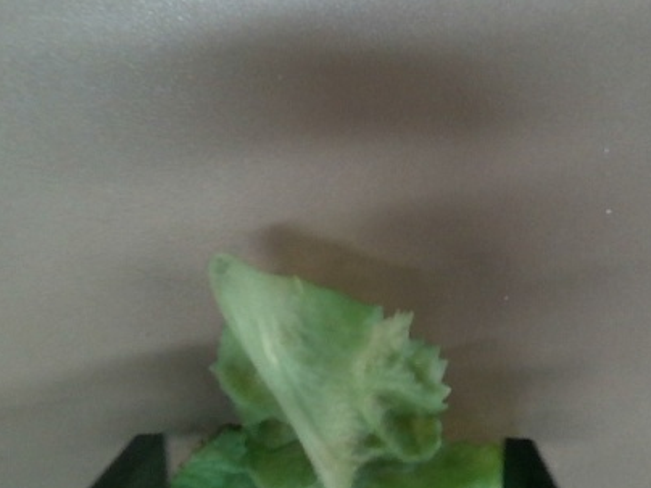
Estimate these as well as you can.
What's the camera's distance to the ruffled green lettuce leaf located at x=331, y=392? Use inches. Number only. Answer: 6.0
Depth to the spot at x=128, y=223, please. Use inches. Number only. Answer: 6.6
What's the z-distance of the spot at x=37, y=266 from the camera? Use inches. Number only. Answer: 6.8
What's nearer the camera in this picture, the spot at x=422, y=248 or the spot at x=260, y=324? Answer: spot at x=260, y=324
Calculate the distance from the ruffled green lettuce leaf located at x=331, y=392 to the spot at x=113, y=242. Use inches. Number only. Answer: 2.7
